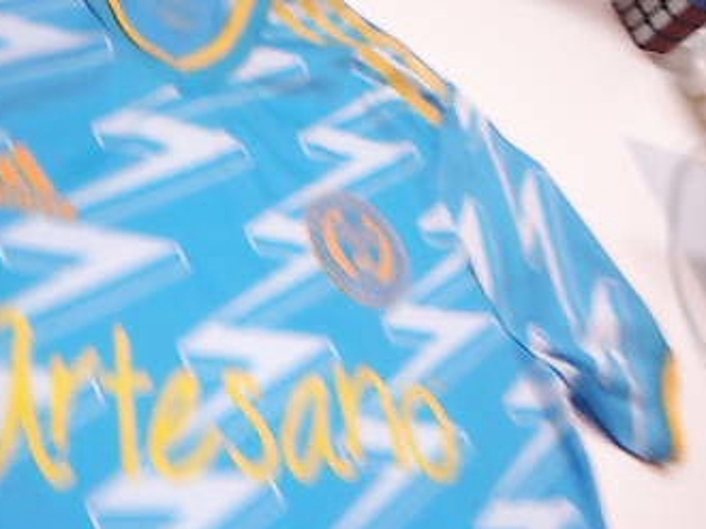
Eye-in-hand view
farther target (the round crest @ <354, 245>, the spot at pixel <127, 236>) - the round crest @ <354, 245>
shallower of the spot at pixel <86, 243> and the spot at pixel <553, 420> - the spot at pixel <86, 243>
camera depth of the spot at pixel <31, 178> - 421mm
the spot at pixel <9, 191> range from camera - 410mm
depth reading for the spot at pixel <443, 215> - 618mm
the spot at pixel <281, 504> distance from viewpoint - 424mm
